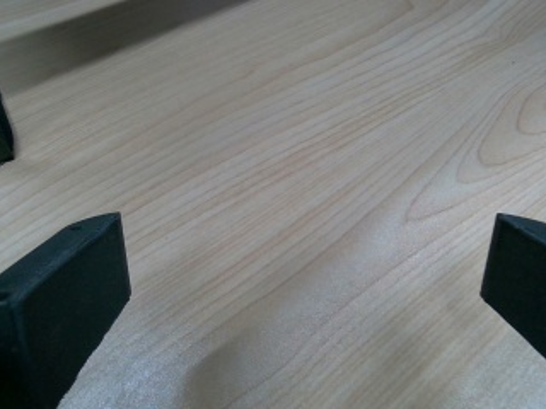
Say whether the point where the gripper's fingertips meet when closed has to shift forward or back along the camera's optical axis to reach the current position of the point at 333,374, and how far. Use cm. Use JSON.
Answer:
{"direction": "back", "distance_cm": 2.7}

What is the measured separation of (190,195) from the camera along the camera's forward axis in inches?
4.89

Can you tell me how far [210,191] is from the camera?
0.12m

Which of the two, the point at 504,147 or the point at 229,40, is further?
the point at 229,40

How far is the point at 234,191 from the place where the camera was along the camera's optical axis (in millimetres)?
125

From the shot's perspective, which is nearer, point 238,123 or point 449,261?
point 449,261

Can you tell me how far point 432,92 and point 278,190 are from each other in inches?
3.28

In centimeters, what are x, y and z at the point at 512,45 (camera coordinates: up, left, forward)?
(7.7, -11.5, 17.9)

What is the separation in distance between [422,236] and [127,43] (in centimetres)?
16.9

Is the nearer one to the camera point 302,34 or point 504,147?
point 504,147

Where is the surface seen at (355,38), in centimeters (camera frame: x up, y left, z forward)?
(8.5, -4.2, 19.0)

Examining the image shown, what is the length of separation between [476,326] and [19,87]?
0.669 ft

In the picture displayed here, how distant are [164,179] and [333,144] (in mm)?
63

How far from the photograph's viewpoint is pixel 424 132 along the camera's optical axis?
0.14m

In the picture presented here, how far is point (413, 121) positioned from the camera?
14.4cm

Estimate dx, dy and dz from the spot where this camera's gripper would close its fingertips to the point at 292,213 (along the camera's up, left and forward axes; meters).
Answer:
(0.005, 0.001, 0.004)

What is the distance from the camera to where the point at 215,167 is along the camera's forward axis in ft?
0.43

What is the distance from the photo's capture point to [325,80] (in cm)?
16.5

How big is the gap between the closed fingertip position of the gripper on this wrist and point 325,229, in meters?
0.008

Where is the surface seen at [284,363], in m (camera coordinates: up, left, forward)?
(-0.038, -0.003, 0.089)

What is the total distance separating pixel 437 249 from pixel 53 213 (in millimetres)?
121

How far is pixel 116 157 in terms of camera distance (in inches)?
5.38

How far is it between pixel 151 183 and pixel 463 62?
14.9 centimetres

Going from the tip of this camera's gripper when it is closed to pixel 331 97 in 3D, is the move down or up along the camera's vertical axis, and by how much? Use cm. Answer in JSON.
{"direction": "up", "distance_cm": 5.3}

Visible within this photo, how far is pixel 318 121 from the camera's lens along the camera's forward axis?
0.482ft
